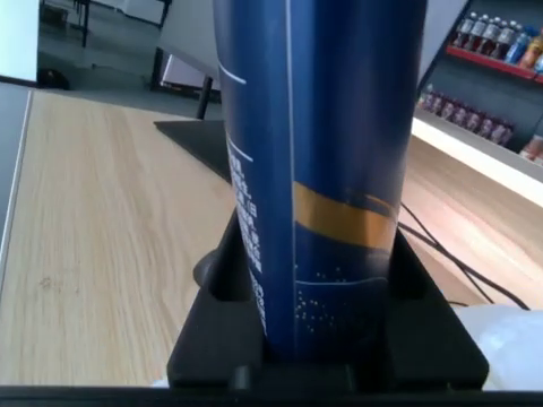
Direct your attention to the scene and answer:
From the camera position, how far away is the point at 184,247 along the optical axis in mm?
389

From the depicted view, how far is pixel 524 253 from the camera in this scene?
0.400 m

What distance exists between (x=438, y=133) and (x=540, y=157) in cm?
141.4

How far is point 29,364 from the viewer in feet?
0.788

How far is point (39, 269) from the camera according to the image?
30.9 cm

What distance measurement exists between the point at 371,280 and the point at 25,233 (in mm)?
366

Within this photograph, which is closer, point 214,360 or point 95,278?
point 214,360

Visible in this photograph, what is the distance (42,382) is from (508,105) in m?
1.998

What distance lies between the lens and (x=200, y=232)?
1.367 feet

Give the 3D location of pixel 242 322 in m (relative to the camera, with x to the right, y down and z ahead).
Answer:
(-0.006, 0.025, 0.076)

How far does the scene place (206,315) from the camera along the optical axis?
78 mm

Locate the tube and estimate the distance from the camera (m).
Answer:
[313,170], 0.053 m

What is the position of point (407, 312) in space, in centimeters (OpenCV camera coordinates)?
(2.9, 2.3, 7.7)

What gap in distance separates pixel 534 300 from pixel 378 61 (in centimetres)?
45.6

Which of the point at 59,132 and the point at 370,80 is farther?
the point at 59,132

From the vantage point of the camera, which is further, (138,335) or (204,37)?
(204,37)

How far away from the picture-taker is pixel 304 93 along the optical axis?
0.157ft

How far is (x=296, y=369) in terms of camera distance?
6.9 cm
